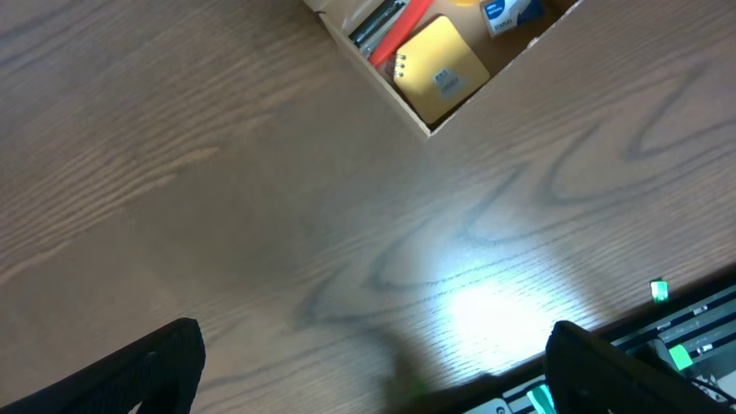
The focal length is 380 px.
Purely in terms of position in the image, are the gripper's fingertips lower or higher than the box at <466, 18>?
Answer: The gripper's fingertips are lower in the image.
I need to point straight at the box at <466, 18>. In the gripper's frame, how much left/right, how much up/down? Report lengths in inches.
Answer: Move 3.8 in to the right and 3.1 in up.
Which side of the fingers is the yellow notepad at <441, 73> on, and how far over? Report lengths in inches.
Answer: Close to 2.8 in to the right.
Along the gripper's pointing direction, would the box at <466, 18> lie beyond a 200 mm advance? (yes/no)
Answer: Yes.
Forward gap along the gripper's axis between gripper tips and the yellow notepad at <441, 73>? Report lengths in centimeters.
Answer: Approximately 32.5 cm.
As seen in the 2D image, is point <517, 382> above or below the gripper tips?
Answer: Point <517, 382> appears below the gripper tips in the 2D image.
